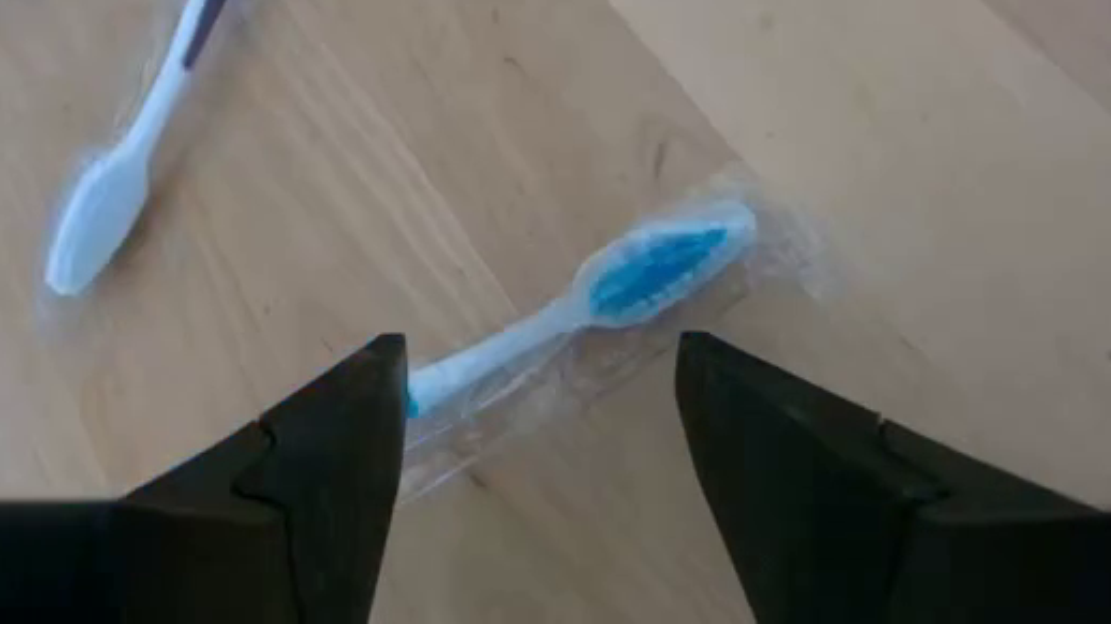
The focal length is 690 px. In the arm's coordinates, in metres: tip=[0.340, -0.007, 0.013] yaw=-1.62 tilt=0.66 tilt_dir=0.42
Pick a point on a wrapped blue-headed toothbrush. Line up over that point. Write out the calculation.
Wrapped blue-headed toothbrush: at (610, 307)
Spot straight below the gripper: (561, 362)
Offset right in the image ~ 0.010 m
Offset up in the image ~ 0.008 m
Image right, in the arm's axes = (cos(yaw), sin(yaw)) = (cos(-1.62), sin(-1.62)) = (-0.049, -0.999)
Image up, in the arm's axes = (-sin(yaw), cos(yaw)) = (0.999, -0.049)
Move = offset right * image right + offset up * image up = 0.010 * (-0.049, -0.999) + 0.008 * (0.999, -0.049) = (0.008, -0.010) m
Goal = tip + move = (0.340, -0.007) + (0.008, -0.010) = (0.348, -0.017) m
Distance to move = sqrt(0.008**2 + (-0.010)**2) = 0.013 m
Already lined up (within 0.02 m)? 0.013 < 0.02, so yes
